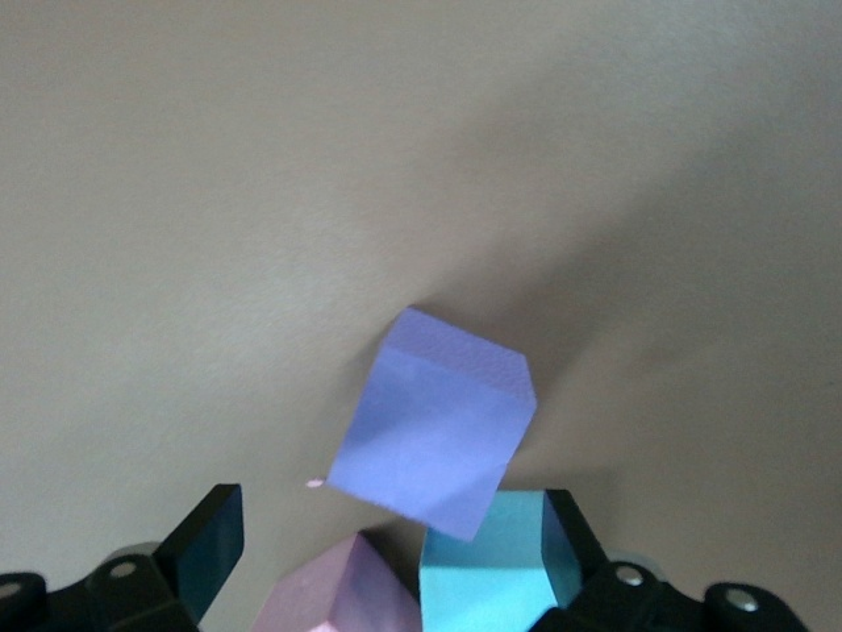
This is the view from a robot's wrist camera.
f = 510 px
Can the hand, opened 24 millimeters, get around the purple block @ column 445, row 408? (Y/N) N
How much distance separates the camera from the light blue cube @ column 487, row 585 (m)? Its depth is about 0.195 meters.
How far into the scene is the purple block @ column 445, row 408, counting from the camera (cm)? Looks like 18.0 centimeters.
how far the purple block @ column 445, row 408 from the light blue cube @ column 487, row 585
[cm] Just about 7.4 centimeters.
